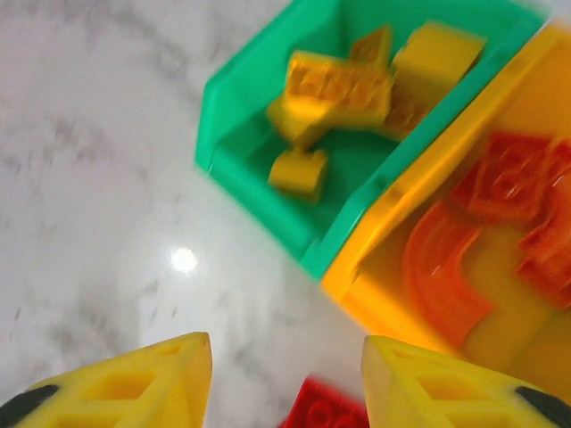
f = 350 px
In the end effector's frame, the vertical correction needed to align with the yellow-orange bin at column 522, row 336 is 78mm down.
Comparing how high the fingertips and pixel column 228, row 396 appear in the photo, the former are higher.
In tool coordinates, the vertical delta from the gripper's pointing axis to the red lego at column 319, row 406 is 111mm down.
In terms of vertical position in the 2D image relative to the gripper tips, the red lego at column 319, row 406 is further down.
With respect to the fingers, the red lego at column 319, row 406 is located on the right.
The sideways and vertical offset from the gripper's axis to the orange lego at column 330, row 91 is 25mm to the right and 52mm up.
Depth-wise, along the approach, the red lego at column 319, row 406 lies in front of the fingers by 67mm.
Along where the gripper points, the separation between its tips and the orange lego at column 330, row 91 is 156mm.
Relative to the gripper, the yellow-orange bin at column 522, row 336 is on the right.
